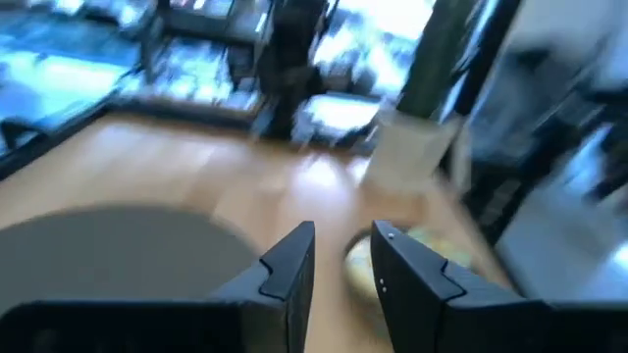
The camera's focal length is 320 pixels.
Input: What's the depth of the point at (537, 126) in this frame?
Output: roughly 76.1 centimetres
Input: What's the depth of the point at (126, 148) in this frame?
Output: roughly 57.2 centimetres
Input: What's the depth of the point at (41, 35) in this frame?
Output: roughly 317.9 centimetres
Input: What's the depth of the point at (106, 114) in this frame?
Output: roughly 66.9 centimetres
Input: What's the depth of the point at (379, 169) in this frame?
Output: roughly 60.4 centimetres
